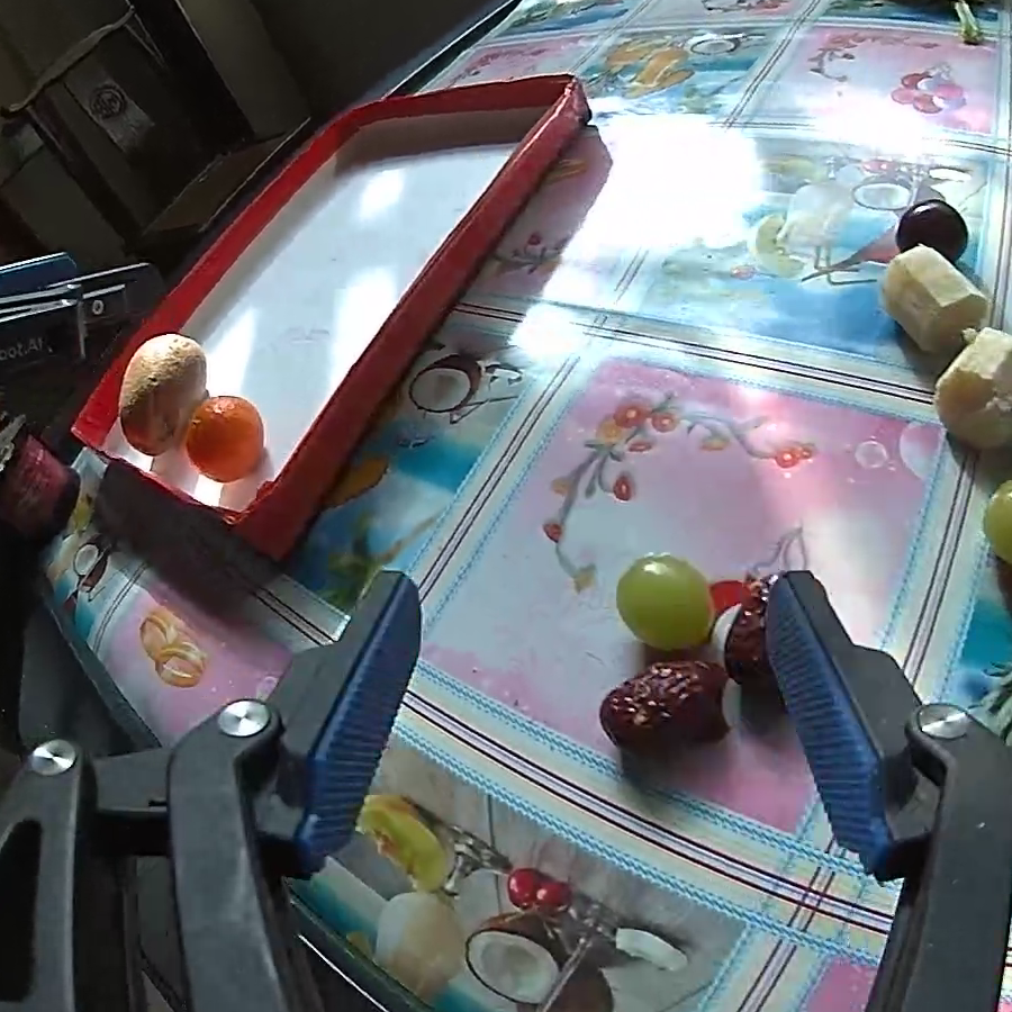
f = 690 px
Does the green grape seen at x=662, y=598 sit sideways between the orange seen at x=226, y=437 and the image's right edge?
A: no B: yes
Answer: B
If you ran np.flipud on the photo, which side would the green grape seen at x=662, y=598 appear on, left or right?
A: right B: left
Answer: A
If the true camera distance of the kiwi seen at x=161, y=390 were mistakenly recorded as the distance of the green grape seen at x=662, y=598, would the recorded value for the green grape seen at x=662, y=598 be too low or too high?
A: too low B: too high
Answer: B
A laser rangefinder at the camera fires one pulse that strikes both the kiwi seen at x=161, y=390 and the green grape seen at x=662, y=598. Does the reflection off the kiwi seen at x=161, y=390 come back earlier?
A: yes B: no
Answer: B
